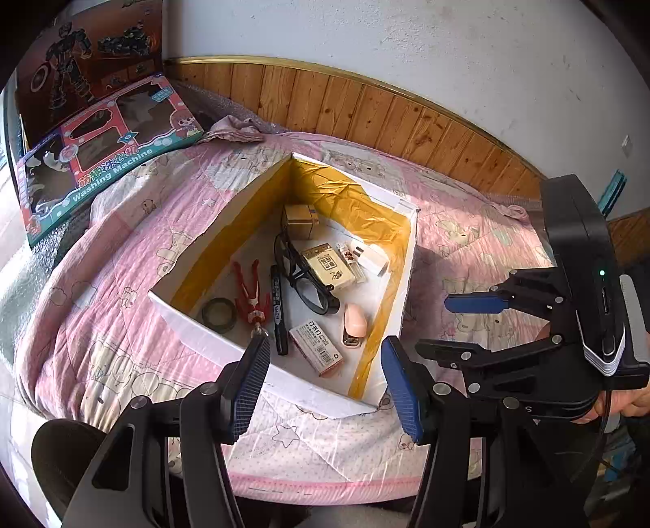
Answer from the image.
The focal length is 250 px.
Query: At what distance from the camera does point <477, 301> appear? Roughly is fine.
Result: Roughly 18cm from the viewpoint.
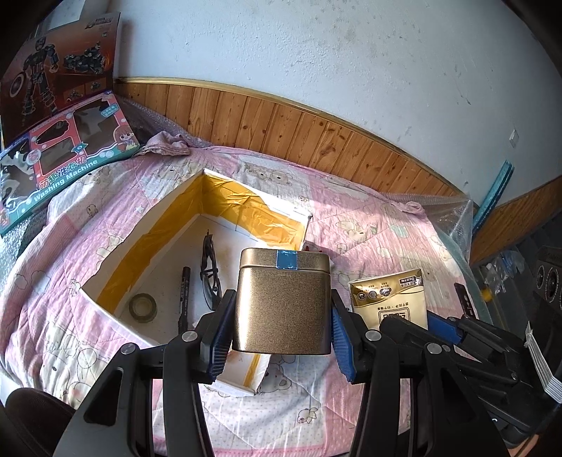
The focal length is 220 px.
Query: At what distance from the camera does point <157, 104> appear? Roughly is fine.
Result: Roughly 55cm from the viewpoint.
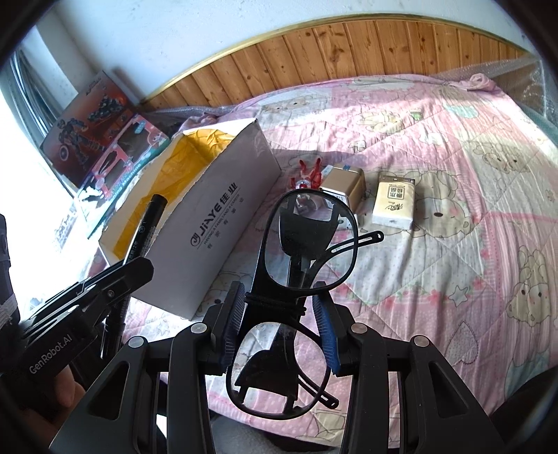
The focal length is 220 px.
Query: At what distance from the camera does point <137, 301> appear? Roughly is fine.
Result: Roughly 35cm from the viewpoint.
